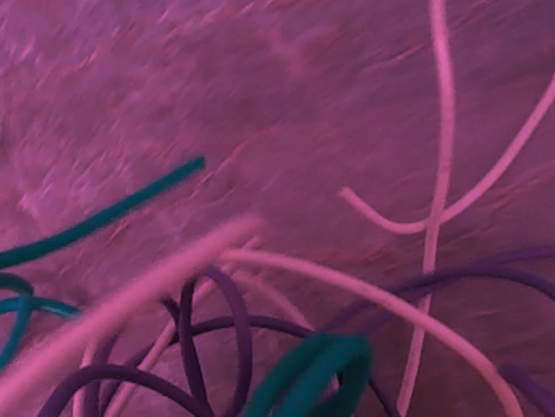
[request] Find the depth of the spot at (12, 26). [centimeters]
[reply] 15.0 cm
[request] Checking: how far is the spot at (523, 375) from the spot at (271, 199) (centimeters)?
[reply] 5.6 cm
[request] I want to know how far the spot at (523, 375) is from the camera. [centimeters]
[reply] 11.4 cm
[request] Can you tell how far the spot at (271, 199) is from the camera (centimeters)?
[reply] 12.9 cm
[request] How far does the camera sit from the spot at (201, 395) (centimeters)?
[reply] 11.5 cm
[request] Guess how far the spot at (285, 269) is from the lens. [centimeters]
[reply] 12.6 cm
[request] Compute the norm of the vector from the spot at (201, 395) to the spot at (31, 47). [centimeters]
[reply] 9.2 cm
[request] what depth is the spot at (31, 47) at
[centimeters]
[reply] 14.8 cm
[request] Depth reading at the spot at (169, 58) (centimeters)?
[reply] 13.8 cm
